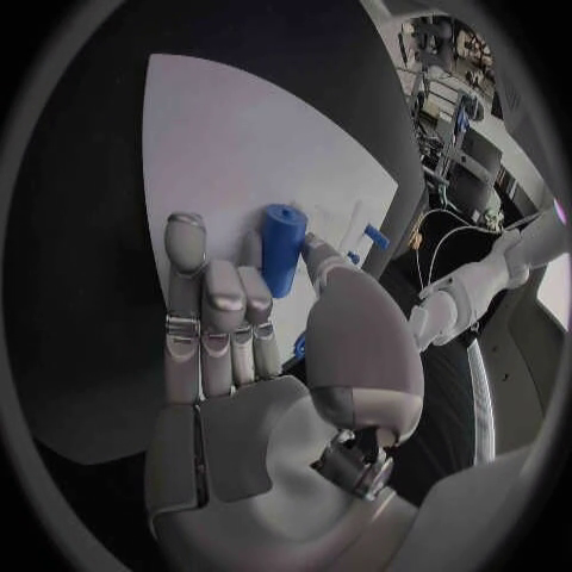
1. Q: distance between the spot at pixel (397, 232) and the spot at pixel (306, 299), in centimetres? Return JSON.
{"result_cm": 45.5}
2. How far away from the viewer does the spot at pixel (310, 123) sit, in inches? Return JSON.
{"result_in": 3.9}
